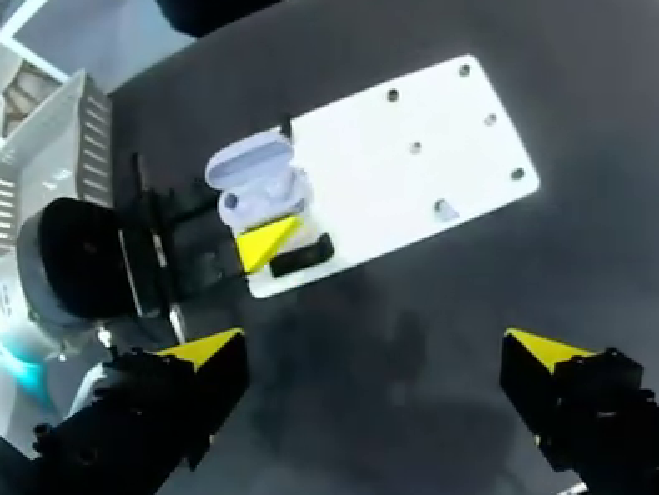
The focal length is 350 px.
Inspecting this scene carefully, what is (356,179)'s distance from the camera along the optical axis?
1.068 ft

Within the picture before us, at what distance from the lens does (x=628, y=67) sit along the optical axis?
10.26 inches

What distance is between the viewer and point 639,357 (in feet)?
0.804

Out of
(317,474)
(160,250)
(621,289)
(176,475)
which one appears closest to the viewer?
(160,250)

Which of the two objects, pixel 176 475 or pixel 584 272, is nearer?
pixel 584 272

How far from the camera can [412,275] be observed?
0.311 meters

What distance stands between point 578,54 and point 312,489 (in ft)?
1.860

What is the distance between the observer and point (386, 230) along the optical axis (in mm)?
317

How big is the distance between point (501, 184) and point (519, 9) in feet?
0.754

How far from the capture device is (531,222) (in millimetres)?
288

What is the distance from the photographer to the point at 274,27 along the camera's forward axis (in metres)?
0.368

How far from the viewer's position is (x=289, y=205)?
0.178 m

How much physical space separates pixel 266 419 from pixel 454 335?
0.208m

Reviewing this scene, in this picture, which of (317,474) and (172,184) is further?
(172,184)

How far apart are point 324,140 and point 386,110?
0.067 metres

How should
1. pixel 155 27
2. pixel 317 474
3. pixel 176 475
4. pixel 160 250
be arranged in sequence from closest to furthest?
pixel 160 250 → pixel 317 474 → pixel 176 475 → pixel 155 27

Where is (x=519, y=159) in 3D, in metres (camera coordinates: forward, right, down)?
(0.289, 0.176, -0.082)

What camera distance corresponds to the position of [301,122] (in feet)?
1.123

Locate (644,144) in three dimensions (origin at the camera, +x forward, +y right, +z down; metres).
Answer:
(0.255, 0.335, -0.106)

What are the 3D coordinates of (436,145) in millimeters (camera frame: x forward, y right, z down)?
(309, 98, -95)

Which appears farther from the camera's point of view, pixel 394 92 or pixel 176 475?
pixel 176 475

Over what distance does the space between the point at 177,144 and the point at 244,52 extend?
0.135m

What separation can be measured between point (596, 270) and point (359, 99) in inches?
11.52
